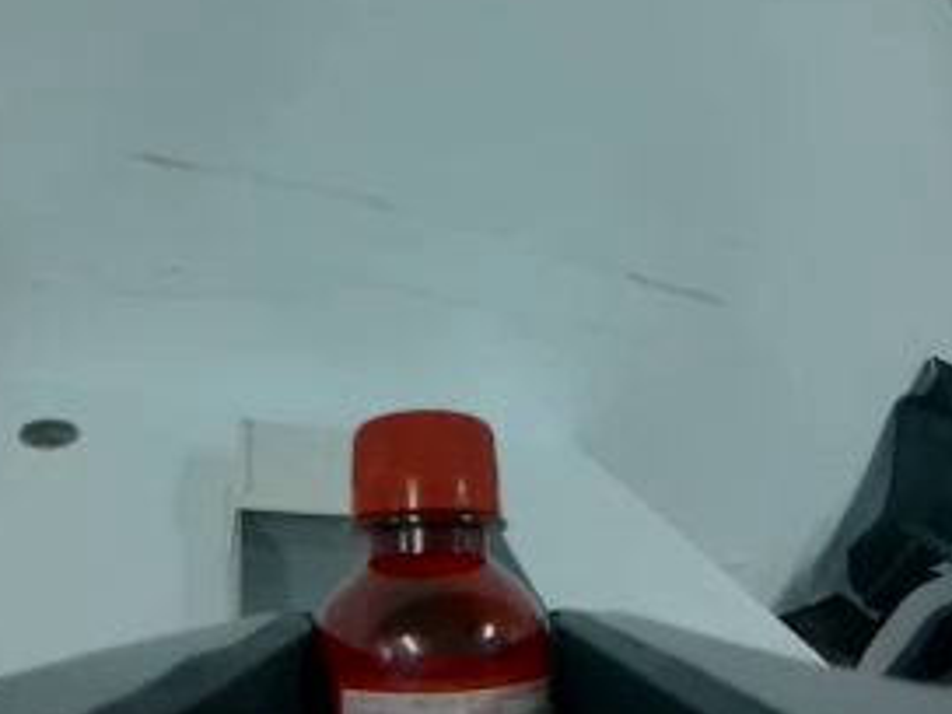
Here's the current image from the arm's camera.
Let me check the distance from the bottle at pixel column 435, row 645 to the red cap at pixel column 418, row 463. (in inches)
about 1.3 inches

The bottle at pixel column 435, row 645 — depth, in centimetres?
about 7.8 centimetres

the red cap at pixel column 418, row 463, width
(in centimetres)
about 1.9 centimetres

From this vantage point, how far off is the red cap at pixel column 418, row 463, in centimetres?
about 9.5 centimetres

